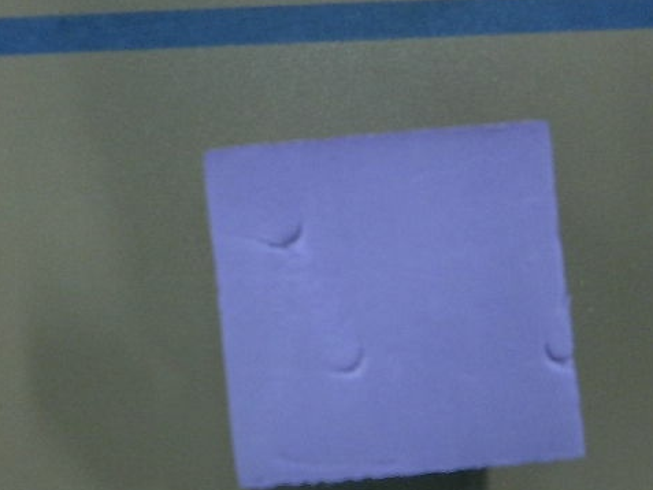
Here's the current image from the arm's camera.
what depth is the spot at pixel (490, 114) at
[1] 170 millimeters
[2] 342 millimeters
[1] 170 millimeters
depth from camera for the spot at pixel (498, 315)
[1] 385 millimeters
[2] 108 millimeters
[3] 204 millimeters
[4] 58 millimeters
[2] 108 millimeters
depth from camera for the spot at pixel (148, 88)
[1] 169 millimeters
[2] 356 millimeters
[1] 169 millimeters
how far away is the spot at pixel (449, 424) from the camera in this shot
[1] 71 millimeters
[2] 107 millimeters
[2] 107 millimeters
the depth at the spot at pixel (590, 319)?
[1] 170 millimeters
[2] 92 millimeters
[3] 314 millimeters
[1] 170 millimeters
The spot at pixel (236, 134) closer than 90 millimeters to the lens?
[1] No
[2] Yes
[1] No
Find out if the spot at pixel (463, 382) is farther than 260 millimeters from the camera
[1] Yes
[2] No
[2] No
